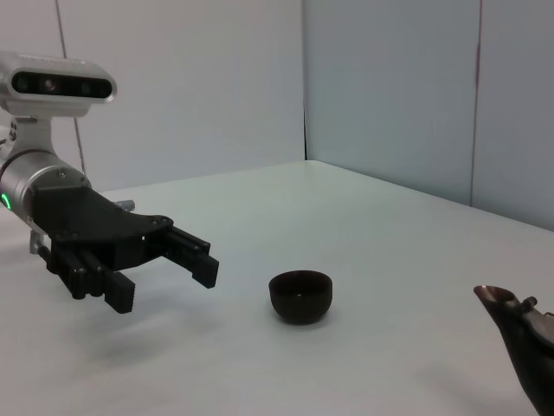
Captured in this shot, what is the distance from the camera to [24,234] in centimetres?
64.9

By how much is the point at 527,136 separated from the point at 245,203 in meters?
0.368

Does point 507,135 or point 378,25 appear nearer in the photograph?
point 507,135

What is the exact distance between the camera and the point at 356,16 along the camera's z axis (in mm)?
790

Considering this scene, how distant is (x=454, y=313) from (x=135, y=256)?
253 mm

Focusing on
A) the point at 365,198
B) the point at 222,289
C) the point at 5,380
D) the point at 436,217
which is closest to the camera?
the point at 5,380

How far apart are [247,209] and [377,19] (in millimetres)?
331

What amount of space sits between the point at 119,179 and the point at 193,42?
0.244m

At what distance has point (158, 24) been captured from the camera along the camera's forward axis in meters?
0.788

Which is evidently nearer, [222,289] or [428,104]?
[222,289]

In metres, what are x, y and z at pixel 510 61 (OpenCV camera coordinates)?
(0.257, -0.166, 0.597)

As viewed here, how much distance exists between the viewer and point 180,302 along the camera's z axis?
46.0 cm

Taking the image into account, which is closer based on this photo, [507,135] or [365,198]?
[507,135]

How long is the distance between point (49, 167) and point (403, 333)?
29.8 centimetres

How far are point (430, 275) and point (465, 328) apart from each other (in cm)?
9.7

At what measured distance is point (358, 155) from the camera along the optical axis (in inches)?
33.96

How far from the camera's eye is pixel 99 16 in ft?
2.448

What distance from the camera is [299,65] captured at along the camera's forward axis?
921 mm

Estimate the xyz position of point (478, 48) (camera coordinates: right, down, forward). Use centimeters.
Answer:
(23.2, -19.1, 62.9)

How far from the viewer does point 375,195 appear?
2.469ft

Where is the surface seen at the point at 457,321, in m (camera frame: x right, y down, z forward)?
(0.136, 0.087, 0.412)

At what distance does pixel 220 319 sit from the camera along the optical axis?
42.8 centimetres

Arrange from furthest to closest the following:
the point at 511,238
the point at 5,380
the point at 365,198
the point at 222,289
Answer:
the point at 365,198, the point at 511,238, the point at 222,289, the point at 5,380
